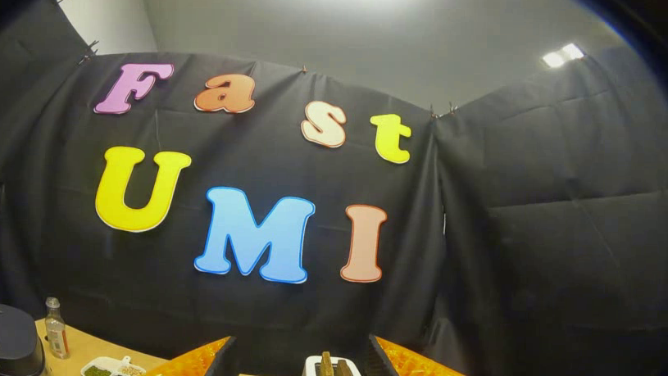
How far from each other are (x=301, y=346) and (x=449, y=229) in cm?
74.6

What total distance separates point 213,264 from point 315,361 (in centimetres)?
46.7

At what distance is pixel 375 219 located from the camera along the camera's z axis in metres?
0.997

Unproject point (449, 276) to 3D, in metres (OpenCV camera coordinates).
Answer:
(0.445, 0.355, 0.871)

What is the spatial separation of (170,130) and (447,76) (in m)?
2.029

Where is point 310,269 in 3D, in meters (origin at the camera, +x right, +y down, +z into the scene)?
(-0.077, 0.309, 0.837)

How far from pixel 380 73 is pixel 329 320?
189.0 cm

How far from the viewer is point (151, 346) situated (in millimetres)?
543

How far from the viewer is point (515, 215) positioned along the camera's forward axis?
72.6cm

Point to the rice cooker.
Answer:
(8,351)

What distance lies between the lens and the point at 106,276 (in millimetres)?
572

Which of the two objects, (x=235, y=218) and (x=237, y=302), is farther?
(x=235, y=218)

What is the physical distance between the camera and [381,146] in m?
1.165

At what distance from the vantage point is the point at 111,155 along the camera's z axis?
28.12 inches

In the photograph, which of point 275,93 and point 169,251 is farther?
point 275,93

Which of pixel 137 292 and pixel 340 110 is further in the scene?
pixel 340 110

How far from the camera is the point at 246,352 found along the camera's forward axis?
2.149 feet

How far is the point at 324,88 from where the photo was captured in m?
1.203

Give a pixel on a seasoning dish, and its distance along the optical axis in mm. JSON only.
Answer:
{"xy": [106, 370], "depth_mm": 298}
